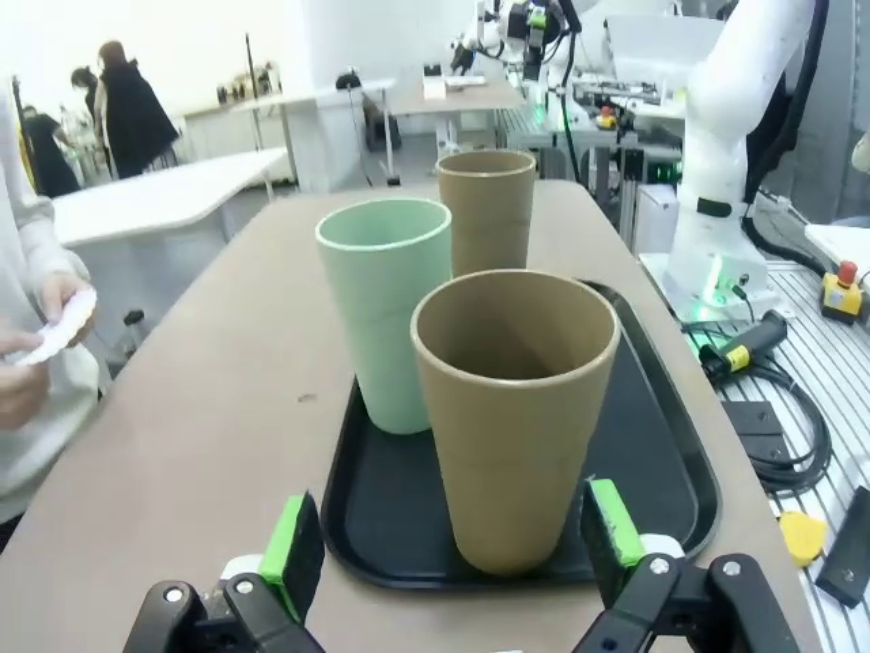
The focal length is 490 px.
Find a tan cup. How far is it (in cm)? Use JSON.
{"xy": [514, 346], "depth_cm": 25.4}
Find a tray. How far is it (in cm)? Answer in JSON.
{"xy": [385, 520], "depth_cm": 30.5}
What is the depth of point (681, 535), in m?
0.266
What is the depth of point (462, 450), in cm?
20.0
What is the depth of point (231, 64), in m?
4.405
